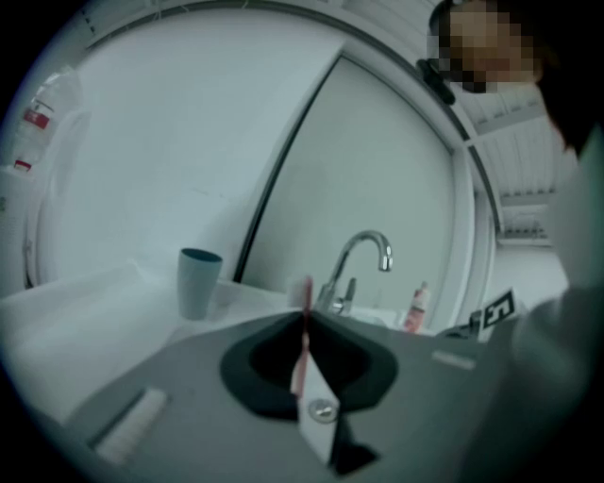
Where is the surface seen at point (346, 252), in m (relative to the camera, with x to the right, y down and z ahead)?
(0.105, 0.025, 0.332)

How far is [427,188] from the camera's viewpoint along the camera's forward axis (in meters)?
0.798

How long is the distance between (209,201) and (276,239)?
0.257m

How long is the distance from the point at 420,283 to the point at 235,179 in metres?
1.141

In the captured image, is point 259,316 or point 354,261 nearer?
point 259,316

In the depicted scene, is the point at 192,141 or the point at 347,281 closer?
the point at 192,141

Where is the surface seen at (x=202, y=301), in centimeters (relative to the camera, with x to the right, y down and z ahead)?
(-17.7, 10.5, 20.9)

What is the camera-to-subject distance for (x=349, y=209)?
0.590 m

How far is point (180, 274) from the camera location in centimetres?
18.6

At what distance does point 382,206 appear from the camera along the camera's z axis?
64.9 centimetres

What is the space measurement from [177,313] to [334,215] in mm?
571

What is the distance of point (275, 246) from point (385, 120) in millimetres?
1050

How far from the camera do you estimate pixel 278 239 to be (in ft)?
1.653

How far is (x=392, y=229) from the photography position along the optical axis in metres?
0.671

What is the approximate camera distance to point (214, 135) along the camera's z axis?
29.4 centimetres

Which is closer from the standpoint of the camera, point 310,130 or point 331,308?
point 331,308

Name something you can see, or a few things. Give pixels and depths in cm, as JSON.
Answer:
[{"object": "cup", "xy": [198, 282], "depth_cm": 19.7}]

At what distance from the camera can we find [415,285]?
0.756 metres
